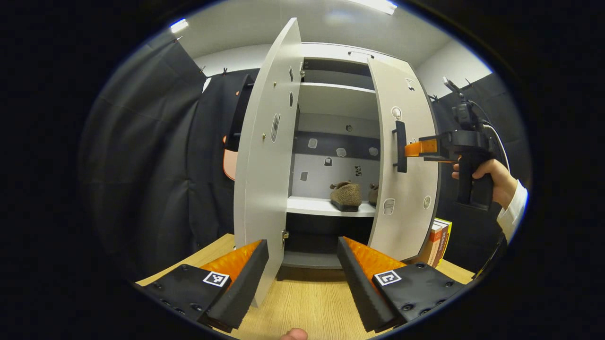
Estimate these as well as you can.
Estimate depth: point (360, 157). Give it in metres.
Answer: 0.697
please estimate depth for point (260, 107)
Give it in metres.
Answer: 0.170
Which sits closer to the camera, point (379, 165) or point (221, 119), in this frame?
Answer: point (379, 165)
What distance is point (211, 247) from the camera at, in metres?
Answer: 0.574
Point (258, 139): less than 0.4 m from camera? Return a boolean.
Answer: True
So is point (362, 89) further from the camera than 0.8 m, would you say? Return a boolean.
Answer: False
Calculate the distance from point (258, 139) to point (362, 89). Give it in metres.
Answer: 0.475
